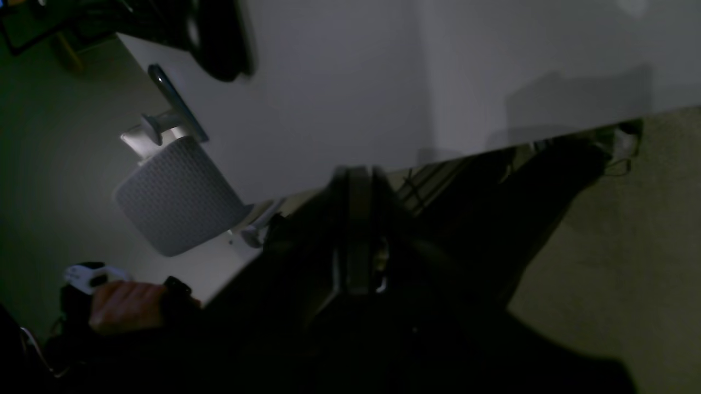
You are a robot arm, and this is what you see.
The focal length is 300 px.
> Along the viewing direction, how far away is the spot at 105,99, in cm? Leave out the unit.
291
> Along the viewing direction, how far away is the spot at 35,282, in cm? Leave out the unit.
273
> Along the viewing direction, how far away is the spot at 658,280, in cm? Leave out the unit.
88
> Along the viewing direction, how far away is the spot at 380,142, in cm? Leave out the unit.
21
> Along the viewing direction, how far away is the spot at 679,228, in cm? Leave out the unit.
76
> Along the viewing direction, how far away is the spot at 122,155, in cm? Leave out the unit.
295
